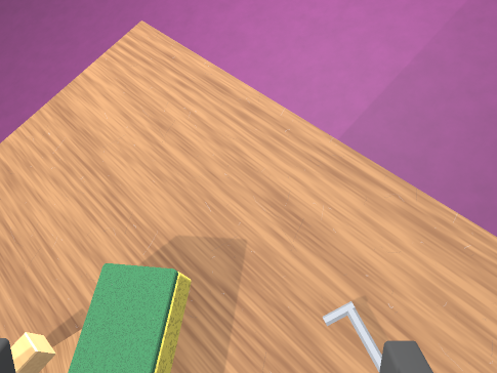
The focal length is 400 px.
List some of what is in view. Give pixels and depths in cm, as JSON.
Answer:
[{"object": "cube", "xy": [30, 354], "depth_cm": 33.2}, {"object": "sponge", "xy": [127, 342], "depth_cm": 30.4}, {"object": "hex key", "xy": [359, 328], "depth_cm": 28.7}]

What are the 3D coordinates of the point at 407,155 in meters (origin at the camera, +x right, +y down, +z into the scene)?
(0.441, -0.087, 1.091)

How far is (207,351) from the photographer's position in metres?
0.32

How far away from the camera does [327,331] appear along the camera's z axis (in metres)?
0.30

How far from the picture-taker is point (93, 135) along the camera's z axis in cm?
46.8

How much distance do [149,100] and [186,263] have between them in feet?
0.69

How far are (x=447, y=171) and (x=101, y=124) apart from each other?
89.7 cm

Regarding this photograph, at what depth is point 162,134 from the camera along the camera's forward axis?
439 mm

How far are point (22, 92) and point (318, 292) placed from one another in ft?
5.85

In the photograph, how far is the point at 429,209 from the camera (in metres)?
0.32

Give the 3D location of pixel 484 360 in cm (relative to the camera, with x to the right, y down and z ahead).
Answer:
(15.8, 11.7, 26.1)

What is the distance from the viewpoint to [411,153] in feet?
3.58

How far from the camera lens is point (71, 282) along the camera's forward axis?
0.38 metres

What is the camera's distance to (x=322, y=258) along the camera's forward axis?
325mm

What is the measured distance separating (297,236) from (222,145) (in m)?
0.13
